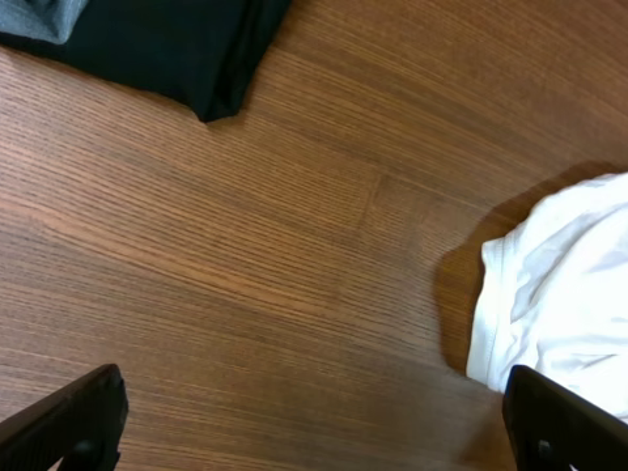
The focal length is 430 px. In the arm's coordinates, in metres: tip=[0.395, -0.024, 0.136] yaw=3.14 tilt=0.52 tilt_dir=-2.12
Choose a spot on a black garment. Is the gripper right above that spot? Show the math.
Black garment: at (177, 47)
Going straight down, the gripper lands at: (241, 291)
Error right in the picture ≈ -0.033 m
Error up in the picture ≈ 0.117 m
Picture right, in the arm's axes = (cos(yaw), sin(yaw)) = (cos(3.14), sin(3.14)) = (-1.000, 0.002)
Picture up, in the arm's axes = (-sin(yaw), cos(yaw)) = (-0.002, -1.000)
Move = error right * picture right + error up * picture up = -0.033 * (-1.000, 0.002) + 0.117 * (-0.002, -1.000) = (0.033, -0.117) m
Goal = tip + move = (0.395, -0.024) + (0.033, -0.117) = (0.428, -0.141) m
Distance to move = sqrt(0.033^2 + (-0.117)^2) = 0.122 m
Lined up (within 0.02 m)? 0.122 >= 0.02, so no
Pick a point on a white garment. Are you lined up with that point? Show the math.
White garment: at (603, 309)
Going straight down, the gripper lands at: (241, 291)
Error right in the picture ≈ 0.226 m
Error up in the picture ≈ -0.015 m
Picture right, in the arm's axes = (cos(yaw), sin(yaw)) = (cos(3.14), sin(3.14)) = (-1.000, 0.002)
Picture up, in the arm's axes = (-sin(yaw), cos(yaw)) = (-0.002, -1.000)
Move = error right * picture right + error up * picture up = 0.226 * (-1.000, 0.002) + (-0.015) * (-0.002, -1.000) = (-0.226, 0.015) m
Goal = tip + move = (0.395, -0.024) + (-0.226, 0.015) = (0.169, -0.009) m
Distance to move = sqrt((-0.226)^2 + 0.015^2) = 0.226 m
Lined up (within 0.02 m)? 0.226 >= 0.02, so no
